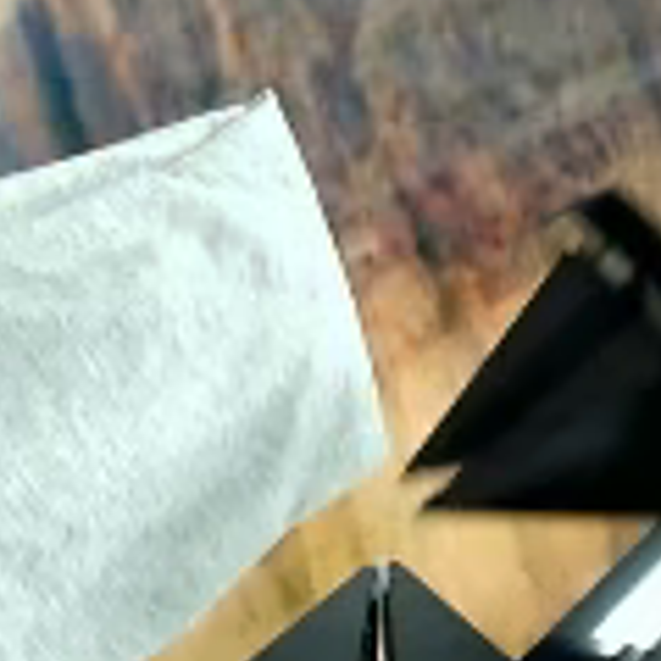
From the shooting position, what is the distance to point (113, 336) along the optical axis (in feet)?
1.537

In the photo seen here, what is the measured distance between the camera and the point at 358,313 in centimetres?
56.0

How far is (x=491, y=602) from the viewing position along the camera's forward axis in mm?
604

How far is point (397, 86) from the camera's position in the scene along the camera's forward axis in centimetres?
59.0

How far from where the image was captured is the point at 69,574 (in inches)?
17.69

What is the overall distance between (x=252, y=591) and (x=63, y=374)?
12.0 cm

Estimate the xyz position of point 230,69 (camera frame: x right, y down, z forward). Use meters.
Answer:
(-0.039, -0.101, 0.527)

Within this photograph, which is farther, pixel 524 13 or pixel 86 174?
pixel 524 13

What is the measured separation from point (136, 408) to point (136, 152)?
92 millimetres

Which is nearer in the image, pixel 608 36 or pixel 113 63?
pixel 113 63

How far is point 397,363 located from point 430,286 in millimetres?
42

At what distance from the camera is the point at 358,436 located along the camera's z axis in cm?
54.6

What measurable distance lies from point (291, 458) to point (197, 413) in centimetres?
5.0

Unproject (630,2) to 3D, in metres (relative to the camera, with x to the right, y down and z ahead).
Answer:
(0.160, -0.175, 0.719)

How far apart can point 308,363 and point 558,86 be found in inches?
8.97

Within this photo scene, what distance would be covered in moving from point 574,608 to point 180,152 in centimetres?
31.3

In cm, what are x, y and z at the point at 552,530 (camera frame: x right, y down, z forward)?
(10.8, 9.7, 64.3)

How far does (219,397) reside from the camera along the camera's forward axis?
499 millimetres

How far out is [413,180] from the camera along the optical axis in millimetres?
591

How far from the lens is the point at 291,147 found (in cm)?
54.0
